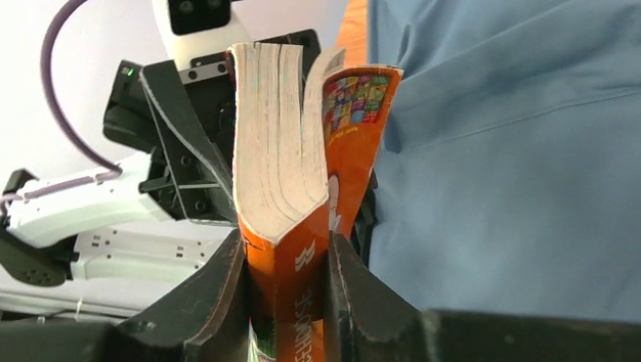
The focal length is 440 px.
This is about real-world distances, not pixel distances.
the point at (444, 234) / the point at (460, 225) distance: 1.7 cm
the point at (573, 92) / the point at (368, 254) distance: 21.0 cm
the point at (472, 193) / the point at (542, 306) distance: 9.7 cm
